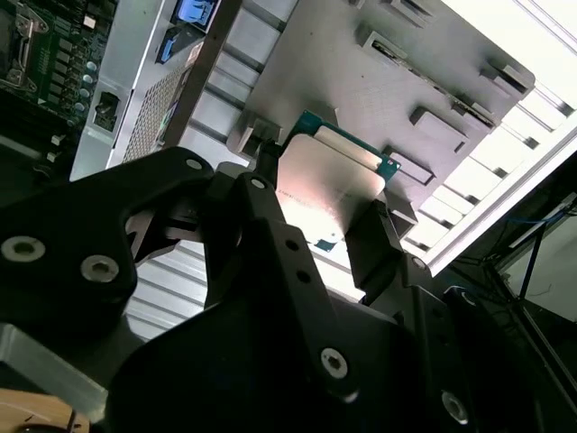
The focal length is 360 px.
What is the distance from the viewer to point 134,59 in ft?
0.529

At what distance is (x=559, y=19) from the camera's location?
292mm

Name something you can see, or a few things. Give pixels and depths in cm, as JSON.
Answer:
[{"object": "case", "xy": [136, 100], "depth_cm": 18.3}, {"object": "cpu", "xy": [329, 180], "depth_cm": 14.8}, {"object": "plate", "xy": [361, 63], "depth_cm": 31.2}]

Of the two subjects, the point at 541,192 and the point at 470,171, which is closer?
the point at 470,171

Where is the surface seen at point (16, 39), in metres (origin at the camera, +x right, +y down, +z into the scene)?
(-0.224, -0.145, 0.292)

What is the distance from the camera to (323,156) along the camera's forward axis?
0.144 m

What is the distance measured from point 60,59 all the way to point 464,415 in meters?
0.366

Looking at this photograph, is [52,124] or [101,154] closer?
[101,154]

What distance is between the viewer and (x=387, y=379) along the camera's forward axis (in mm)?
73

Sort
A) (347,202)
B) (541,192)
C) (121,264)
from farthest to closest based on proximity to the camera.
(541,192) → (347,202) → (121,264)

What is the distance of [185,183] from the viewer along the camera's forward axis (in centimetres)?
9.9

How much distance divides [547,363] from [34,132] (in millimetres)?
1358

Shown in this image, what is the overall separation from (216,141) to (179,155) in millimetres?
262

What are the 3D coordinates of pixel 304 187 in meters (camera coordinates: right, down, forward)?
(0.007, -0.012, 0.148)

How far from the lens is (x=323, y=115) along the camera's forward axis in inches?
12.69

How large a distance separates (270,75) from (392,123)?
123 millimetres

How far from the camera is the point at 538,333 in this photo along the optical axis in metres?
1.122

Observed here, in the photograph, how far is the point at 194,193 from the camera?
105mm
